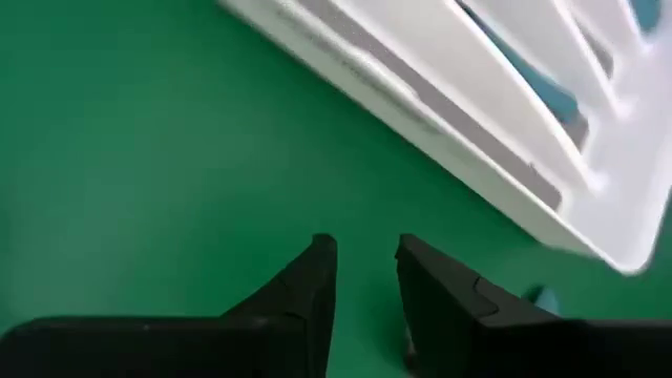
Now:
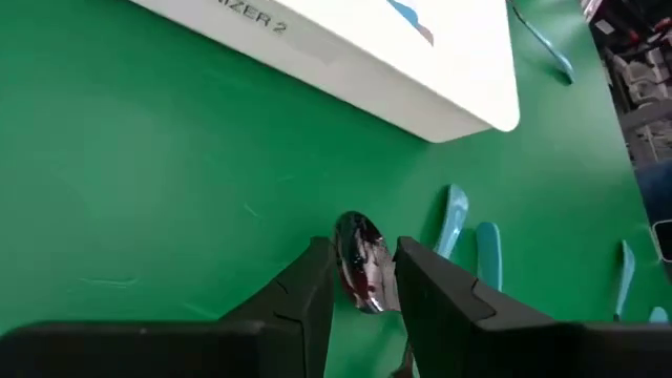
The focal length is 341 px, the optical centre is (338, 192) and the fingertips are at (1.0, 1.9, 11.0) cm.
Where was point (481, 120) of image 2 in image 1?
[588, 247]
